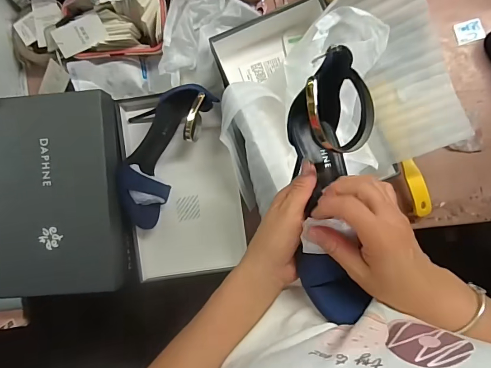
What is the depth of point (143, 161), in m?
0.533
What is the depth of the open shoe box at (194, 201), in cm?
61.8
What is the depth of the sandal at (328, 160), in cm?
35.0
